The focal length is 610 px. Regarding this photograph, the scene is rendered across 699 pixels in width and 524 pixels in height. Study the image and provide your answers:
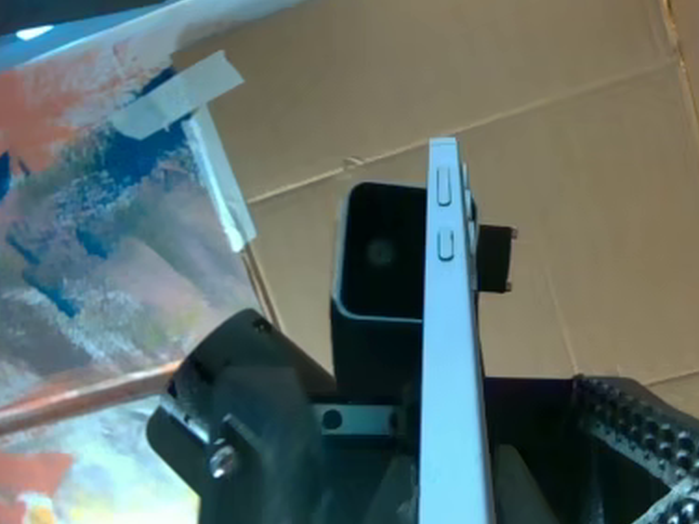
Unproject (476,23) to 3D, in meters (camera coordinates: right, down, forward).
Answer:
(0.153, -0.284, 0.710)

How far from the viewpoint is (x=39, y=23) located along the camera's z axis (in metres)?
0.84

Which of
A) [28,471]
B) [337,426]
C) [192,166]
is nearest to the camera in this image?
[337,426]

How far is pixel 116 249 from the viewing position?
87.5cm

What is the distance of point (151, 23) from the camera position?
0.80m

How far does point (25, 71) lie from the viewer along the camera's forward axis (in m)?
0.85

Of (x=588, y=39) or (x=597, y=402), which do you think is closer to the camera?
(x=597, y=402)

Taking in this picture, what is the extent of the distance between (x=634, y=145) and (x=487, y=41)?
216mm

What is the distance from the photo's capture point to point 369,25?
2.428 feet

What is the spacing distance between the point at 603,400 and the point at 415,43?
0.65 m

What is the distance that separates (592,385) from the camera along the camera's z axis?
0.16 m

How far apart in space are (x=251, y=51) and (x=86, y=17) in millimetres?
219

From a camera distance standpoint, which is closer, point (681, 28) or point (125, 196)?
point (681, 28)

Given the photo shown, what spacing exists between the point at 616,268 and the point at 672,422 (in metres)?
0.66

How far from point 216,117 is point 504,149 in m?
0.37

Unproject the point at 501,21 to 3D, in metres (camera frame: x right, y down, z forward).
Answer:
(0.181, -0.285, 0.703)

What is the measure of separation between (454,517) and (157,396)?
0.90 m

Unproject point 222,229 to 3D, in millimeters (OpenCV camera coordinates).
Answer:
(-164, -42, 832)

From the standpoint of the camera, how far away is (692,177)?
0.68 metres

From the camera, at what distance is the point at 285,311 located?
0.83 meters

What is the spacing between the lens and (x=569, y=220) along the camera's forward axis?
28.46 inches

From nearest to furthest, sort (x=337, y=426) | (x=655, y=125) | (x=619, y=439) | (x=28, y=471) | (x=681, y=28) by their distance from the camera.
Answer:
(x=619, y=439) → (x=337, y=426) → (x=681, y=28) → (x=655, y=125) → (x=28, y=471)
